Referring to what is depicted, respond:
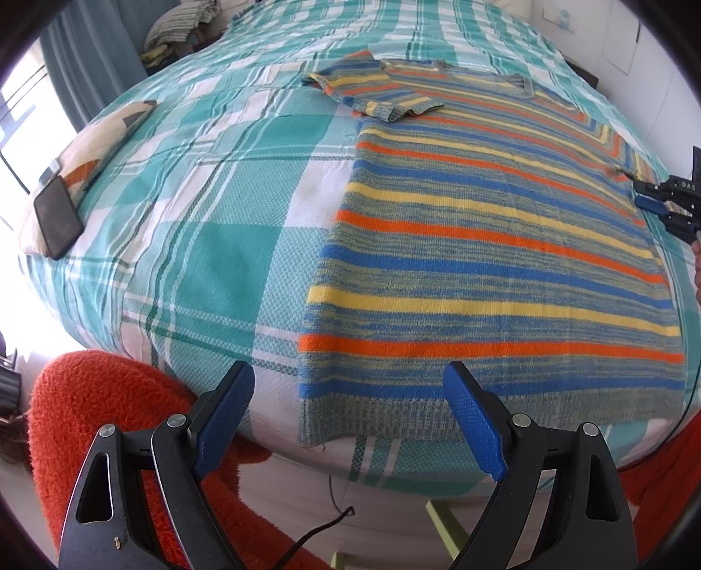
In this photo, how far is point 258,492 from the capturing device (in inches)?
19.46

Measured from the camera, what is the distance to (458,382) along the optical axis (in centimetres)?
9.6

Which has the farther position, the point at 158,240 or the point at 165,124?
the point at 165,124

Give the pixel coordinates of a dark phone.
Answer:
[57, 223]

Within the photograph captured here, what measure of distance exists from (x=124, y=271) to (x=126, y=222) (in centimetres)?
7.2

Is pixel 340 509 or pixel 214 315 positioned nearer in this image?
pixel 214 315

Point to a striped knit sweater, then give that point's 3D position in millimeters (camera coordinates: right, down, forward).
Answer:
(490,245), at (96, -30, 160)

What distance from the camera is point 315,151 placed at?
0.733 feet

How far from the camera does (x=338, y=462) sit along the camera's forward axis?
16.5cm

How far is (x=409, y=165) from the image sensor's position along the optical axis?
196mm

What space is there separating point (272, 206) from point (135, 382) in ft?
0.54

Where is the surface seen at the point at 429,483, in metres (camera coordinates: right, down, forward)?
(0.061, 0.143, 0.156)

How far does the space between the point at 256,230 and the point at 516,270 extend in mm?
184

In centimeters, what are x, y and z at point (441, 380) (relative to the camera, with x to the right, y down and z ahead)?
(5.3, 5.1, 13.9)

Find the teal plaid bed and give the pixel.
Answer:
[210,245]

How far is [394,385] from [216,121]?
14.67 inches

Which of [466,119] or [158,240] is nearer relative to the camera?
[158,240]

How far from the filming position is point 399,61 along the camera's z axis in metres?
0.33

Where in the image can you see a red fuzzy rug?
[104,407]

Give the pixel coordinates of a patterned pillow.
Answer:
[101, 140]

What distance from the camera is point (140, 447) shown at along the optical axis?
0.06 m

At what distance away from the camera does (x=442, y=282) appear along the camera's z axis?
0.15 meters
